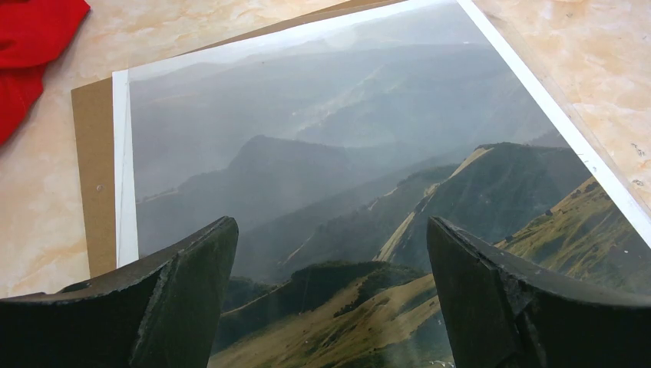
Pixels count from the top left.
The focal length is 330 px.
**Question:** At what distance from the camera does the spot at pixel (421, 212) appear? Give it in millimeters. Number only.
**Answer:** 195

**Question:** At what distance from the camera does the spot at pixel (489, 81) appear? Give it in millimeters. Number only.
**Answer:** 241

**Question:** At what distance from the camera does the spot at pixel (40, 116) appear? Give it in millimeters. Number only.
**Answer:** 244

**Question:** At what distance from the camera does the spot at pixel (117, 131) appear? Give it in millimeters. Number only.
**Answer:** 232

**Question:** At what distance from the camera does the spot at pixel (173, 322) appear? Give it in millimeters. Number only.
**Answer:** 90

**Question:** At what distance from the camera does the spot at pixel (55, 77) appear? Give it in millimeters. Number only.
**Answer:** 262

